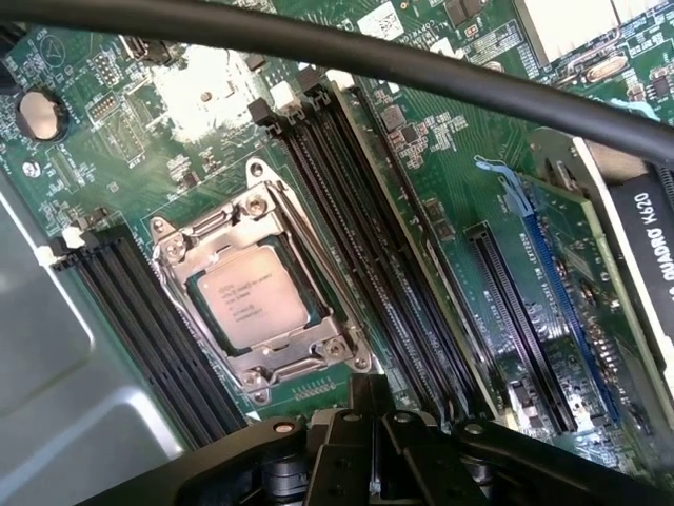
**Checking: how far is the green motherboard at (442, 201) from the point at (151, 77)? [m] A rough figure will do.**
That's roughly 0.13 m.

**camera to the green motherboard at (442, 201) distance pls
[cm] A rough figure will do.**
It's roughly 16 cm from the lens.

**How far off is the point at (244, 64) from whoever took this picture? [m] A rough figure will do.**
Its depth is about 0.16 m.

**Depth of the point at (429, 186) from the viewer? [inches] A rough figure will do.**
6 in.

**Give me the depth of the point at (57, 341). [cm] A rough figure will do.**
Estimated at 19 cm.

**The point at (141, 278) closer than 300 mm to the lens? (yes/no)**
Yes

